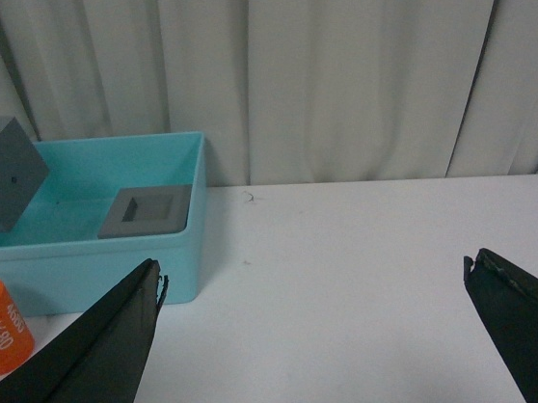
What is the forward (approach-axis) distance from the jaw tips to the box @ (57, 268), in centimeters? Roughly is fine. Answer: ~20 centimeters
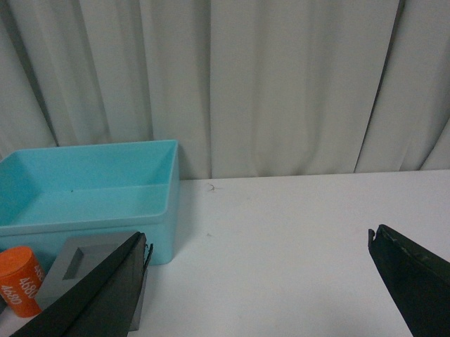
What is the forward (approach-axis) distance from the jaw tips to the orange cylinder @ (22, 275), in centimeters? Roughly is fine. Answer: ~14 centimeters
